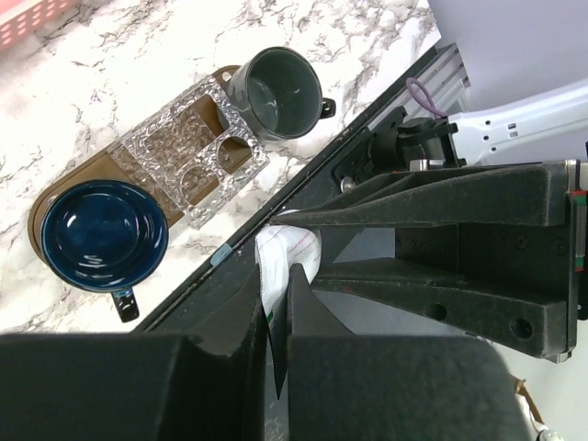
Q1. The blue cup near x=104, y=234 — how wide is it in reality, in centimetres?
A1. About 8.7 centimetres.

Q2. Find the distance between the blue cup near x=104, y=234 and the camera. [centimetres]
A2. About 34.4 centimetres.

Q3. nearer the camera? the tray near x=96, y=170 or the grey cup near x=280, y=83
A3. The tray.

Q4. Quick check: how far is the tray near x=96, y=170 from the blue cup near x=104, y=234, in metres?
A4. About 0.062 metres.

